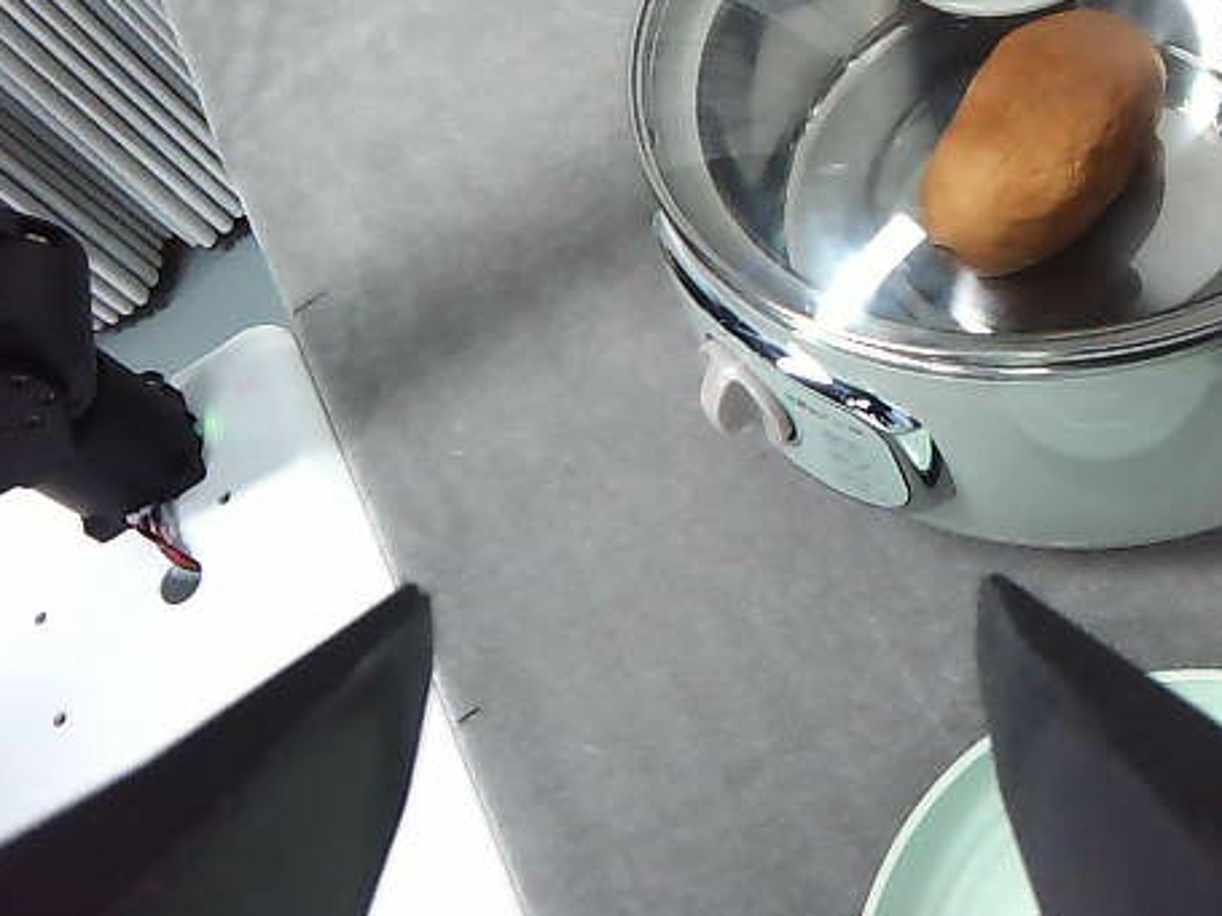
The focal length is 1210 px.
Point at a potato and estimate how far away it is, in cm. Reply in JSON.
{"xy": [1048, 132], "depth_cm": 35.8}
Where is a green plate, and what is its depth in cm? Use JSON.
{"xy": [949, 909], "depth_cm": 34.6}
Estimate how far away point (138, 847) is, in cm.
7.6
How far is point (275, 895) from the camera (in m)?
0.087
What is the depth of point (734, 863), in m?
0.383
